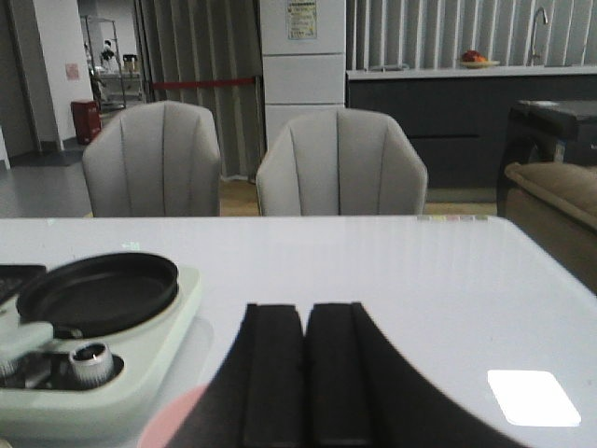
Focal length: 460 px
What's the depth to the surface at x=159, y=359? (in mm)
about 421 mm
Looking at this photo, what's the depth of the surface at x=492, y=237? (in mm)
about 839 mm
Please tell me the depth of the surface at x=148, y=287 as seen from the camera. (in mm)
about 552 mm
